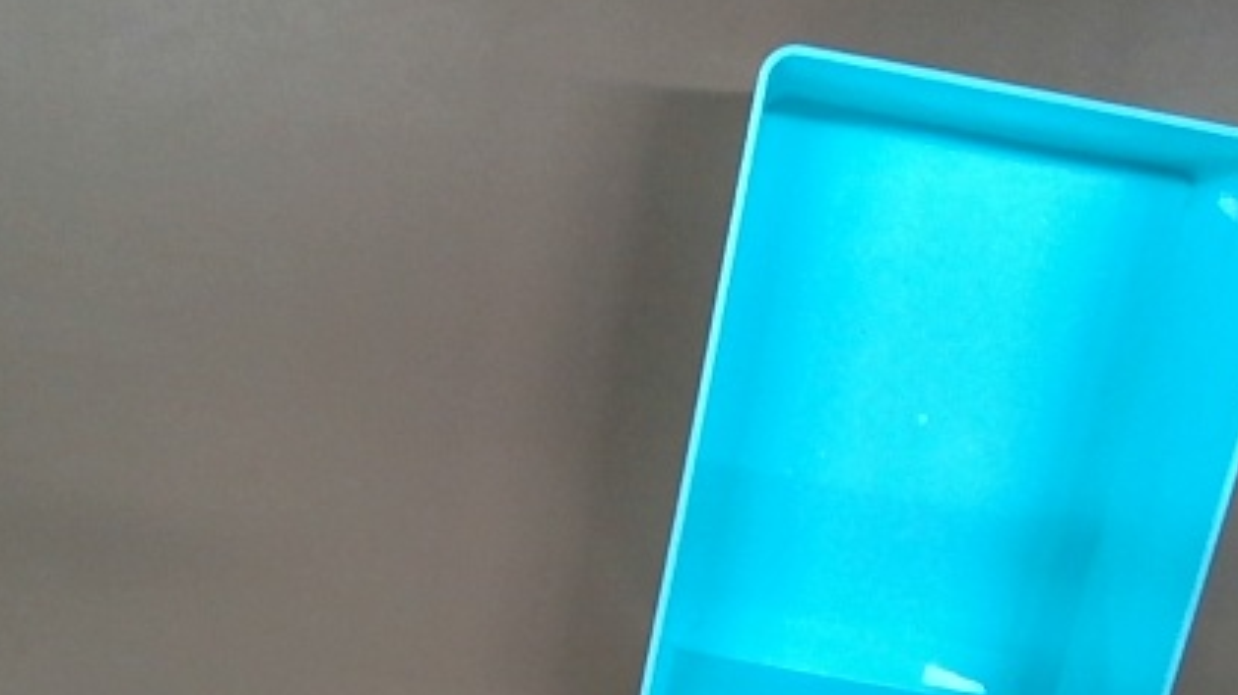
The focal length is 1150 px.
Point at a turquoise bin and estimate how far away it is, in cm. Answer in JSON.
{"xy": [1000, 312], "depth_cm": 58.5}
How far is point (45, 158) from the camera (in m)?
0.59
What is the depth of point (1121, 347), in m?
0.59
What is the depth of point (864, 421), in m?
0.60
